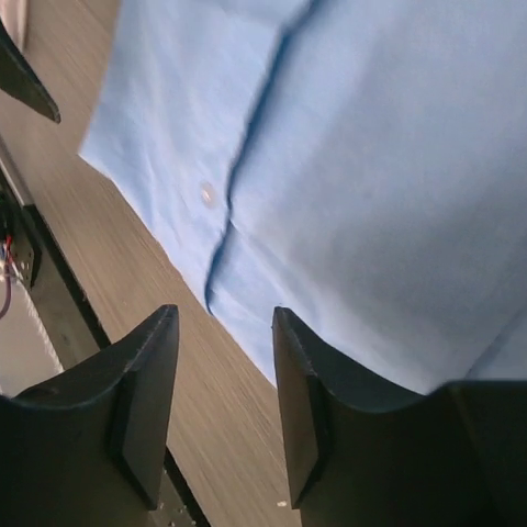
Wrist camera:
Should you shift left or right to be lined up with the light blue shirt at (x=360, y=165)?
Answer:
right
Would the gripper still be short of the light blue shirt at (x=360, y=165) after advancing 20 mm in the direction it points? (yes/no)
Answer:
yes
